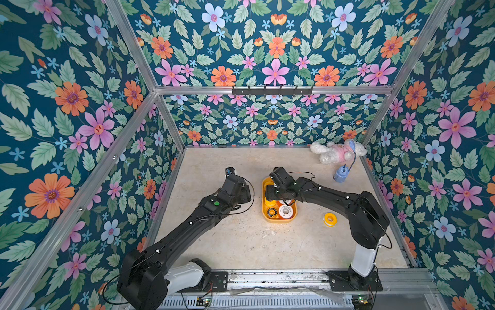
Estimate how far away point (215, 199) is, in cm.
59.0
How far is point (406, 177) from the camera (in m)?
0.896
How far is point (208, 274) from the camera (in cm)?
66.2
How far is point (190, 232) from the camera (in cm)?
48.4
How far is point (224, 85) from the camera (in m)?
0.945
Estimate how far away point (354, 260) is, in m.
0.631
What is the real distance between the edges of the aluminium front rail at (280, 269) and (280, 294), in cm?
8.3
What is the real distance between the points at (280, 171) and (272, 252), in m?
0.374
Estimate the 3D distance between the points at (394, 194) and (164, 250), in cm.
105.7
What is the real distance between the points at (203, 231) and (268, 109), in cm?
75.5
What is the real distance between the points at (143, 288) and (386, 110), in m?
1.241
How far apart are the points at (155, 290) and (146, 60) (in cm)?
91.1
